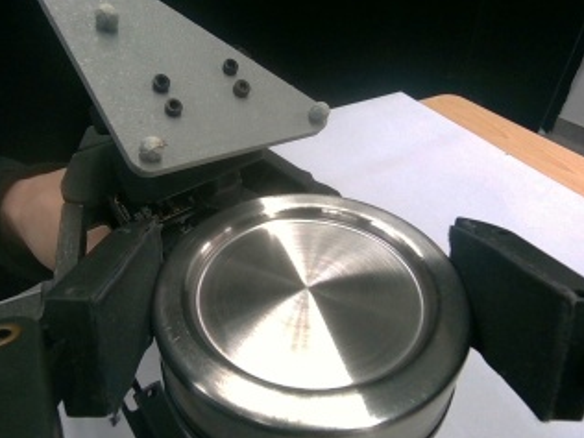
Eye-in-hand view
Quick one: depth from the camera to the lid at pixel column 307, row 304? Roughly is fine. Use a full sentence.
In this image, the depth of the lid at pixel column 307, row 304 is roughly 0.08m.
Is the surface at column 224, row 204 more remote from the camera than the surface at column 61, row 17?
Yes.
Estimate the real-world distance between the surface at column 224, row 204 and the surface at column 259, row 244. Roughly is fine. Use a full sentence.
The distance of the surface at column 224, row 204 from the surface at column 259, row 244 is about 0.07m.
